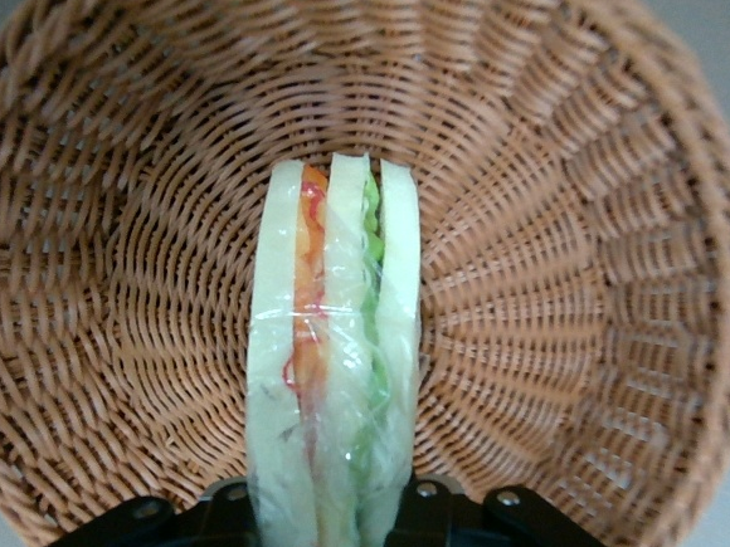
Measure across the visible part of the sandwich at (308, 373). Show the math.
Actual size ≈ 4.7 cm
Endpoints: (247, 372), (419, 376)
Size in the image = √((419 − 247)² + (376 − 372)²) = 172 px
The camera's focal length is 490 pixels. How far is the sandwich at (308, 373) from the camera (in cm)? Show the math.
Depth = focal length × actual size / size in the image = 490 × 4.7 / 172 = 13.4 cm
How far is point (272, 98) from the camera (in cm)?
19.2
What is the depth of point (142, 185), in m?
0.202
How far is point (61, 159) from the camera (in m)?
0.178
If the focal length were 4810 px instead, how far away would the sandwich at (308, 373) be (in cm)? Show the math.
Depth = focal length × actual size / size in the image = 4810 × 4.7 / 172 = 131.4 cm
